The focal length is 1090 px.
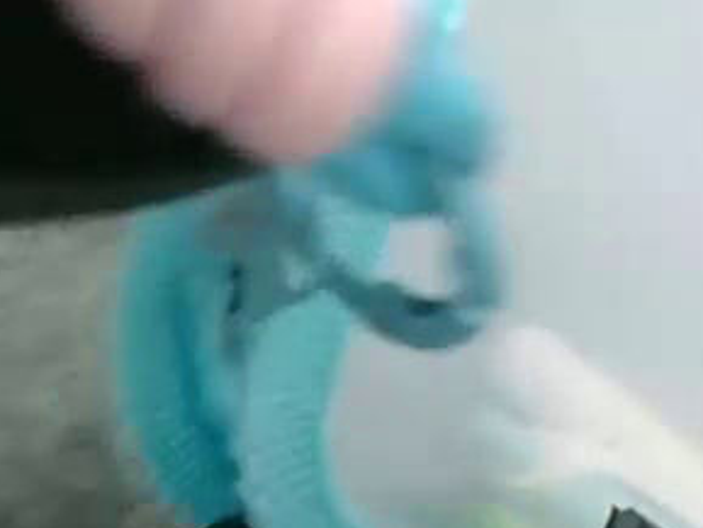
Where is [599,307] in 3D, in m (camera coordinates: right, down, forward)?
(0.057, 0.010, 0.251)

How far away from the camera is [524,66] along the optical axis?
10.74 inches

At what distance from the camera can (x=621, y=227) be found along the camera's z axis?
0.27 m

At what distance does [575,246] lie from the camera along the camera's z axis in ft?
0.84

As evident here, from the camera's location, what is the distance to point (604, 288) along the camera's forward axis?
25.4cm

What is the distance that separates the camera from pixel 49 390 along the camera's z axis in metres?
0.21

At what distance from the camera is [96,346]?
21.3 centimetres

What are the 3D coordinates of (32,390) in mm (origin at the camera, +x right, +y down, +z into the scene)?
(-60, 24, 206)

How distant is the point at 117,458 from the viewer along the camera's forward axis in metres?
0.20

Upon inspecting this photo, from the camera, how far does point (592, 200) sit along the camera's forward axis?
0.27m

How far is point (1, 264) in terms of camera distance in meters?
0.22
